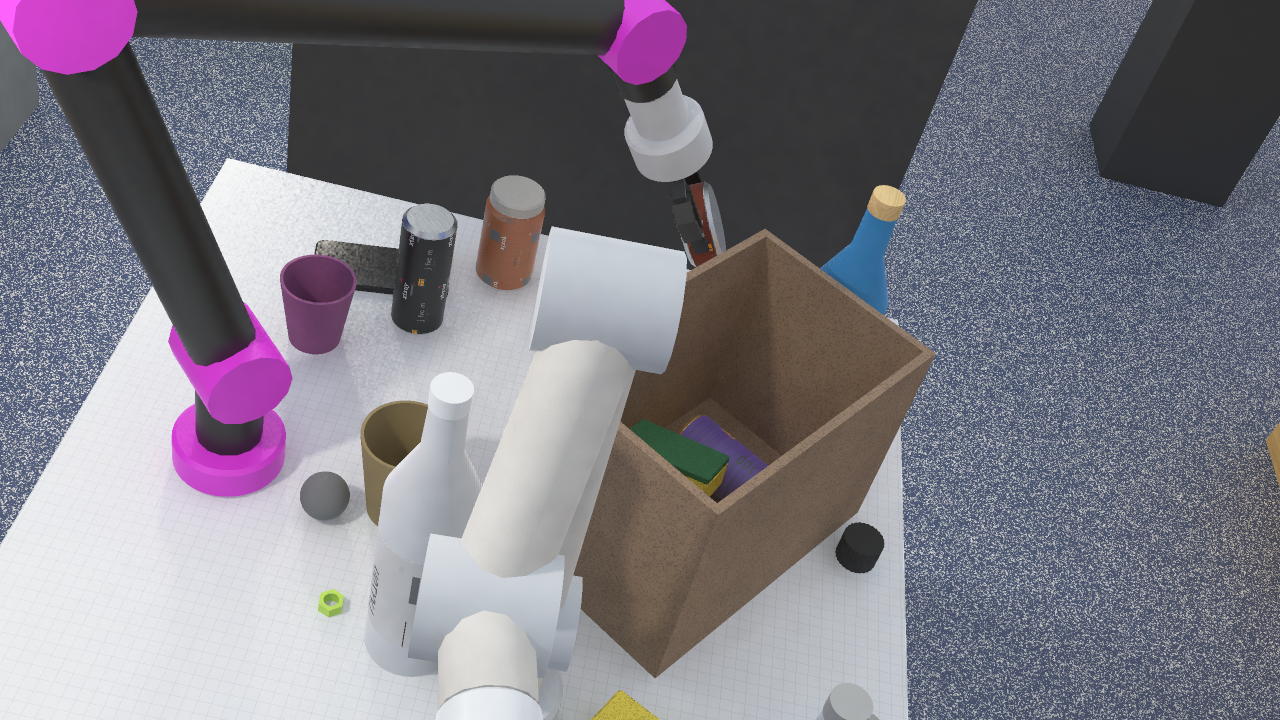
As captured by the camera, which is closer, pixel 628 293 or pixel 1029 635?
pixel 628 293

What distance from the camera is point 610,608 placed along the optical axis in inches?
47.25

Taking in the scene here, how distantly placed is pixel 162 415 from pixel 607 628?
45.3 cm

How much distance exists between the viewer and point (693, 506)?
41.91 inches

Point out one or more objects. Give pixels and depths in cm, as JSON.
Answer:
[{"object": "ball", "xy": [324, 495], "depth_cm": 121.5}, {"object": "jar", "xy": [510, 232], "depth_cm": 144.6}]

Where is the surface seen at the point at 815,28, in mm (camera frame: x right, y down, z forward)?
(210, -397, 1689)

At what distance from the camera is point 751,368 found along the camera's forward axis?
4.567 feet

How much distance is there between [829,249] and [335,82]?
0.687 m

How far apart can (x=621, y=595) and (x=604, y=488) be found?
0.106 m

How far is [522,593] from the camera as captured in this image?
0.788 meters

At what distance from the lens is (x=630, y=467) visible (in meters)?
1.098

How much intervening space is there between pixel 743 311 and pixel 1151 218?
7.064ft

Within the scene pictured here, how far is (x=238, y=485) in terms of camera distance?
1.228 meters

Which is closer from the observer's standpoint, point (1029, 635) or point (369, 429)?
point (369, 429)

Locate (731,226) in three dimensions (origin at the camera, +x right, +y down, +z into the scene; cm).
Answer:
(12.3, -18.0, 190.1)

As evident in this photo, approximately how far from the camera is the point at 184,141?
269.7 cm

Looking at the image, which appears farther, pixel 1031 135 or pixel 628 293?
pixel 1031 135

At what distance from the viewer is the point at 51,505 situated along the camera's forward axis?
1.195 meters
